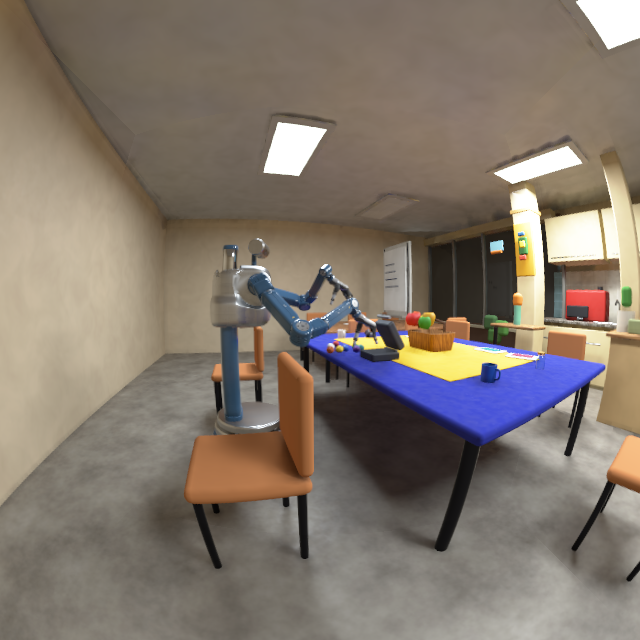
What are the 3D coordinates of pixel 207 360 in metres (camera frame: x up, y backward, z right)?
(-0.793, -5.014, -2.203)

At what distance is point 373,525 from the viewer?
1124mm

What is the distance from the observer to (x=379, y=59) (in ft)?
4.566

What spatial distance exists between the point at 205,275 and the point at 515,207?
238.24 inches

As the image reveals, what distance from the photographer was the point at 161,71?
1.281 meters

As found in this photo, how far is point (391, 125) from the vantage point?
233.4cm

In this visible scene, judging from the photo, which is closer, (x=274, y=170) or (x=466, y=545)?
(x=466, y=545)

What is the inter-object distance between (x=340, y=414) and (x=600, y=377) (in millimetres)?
3708

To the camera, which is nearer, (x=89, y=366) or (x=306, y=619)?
(x=306, y=619)

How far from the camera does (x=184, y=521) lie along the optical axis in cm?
104.9

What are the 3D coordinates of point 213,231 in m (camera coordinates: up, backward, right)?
(1.999, -5.644, -2.406)

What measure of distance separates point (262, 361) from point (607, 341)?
4.428 m

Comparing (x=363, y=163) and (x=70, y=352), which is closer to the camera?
(x=70, y=352)

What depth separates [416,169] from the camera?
10.870 ft

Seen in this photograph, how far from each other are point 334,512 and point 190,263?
224.82 inches

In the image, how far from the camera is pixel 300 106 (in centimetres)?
207.3

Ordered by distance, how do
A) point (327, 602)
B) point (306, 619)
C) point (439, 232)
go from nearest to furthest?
1. point (306, 619)
2. point (327, 602)
3. point (439, 232)

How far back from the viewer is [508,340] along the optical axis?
498.6 cm

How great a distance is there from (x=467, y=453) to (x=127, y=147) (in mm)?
4107

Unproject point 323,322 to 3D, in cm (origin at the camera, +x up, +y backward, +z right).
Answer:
(-1.4, -147.9, 1.9)

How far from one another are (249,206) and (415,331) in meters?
4.275

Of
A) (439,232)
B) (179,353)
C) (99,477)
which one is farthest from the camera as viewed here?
(439,232)

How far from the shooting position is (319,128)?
2.393 meters
